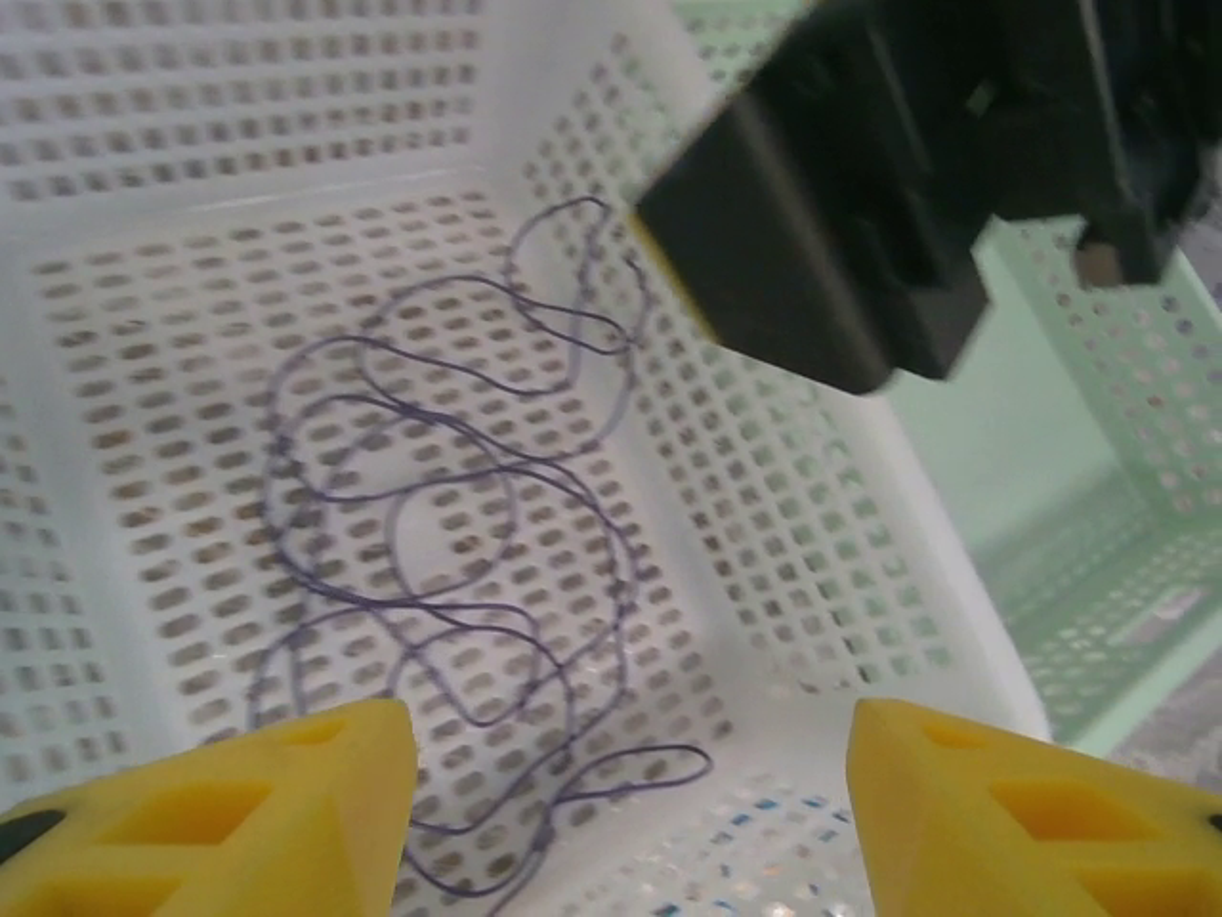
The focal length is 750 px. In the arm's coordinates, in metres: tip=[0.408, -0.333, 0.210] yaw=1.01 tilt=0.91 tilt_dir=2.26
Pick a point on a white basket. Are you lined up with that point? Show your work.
White basket: pixel (231, 172)
Where the gripper would land if lowered vertically: (434, 762)
Error right in the image ≈ -0.097 m
Error up in the image ≈ 0.201 m
Image right, in the arm's axes = (cos(yaw), sin(yaw)) = (cos(1.01), sin(1.01)) = (0.532, 0.847)
Image up, in the arm's axes = (-sin(yaw), cos(yaw)) = (-0.847, 0.532)
Move = error right × image right + error up × image up = -0.097 × (0.532, 0.847) + 0.201 × (-0.847, 0.532) = (-0.222, 0.025) m
New position = tip + move = (0.408, -0.333) + (-0.222, 0.025) = (0.186, -0.308) m
Length of the move = √((-0.222)² + 0.025²) = 0.223 m
Lined up (within 0.02 m)? 0.223 ≥ 0.02, so no
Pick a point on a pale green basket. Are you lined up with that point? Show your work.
Pale green basket: pixel (1072, 440)
Where the gripper would land if lowered vertically: (434, 762)
Error right in the image ≈ 0.342 m
Error up in the image ≈ 0.171 m
Image right, in the arm's axes = (cos(yaw), sin(yaw)) = (cos(1.01), sin(1.01)) = (0.532, 0.847)
Image up, in the arm's axes = (-sin(yaw), cos(yaw)) = (-0.847, 0.532)
Move = error right × image right + error up × image up = 0.342 × (0.532, 0.847) + 0.171 × (-0.847, 0.532) = (0.037, 0.381) m
New position = tip + move = (0.408, -0.333) + (0.037, 0.381) = (0.445, 0.048) m
Length of the move = √(0.037² + 0.381²) = 0.383 m
Lined up (within 0.02 m)? 0.383 ≥ 0.02, so no
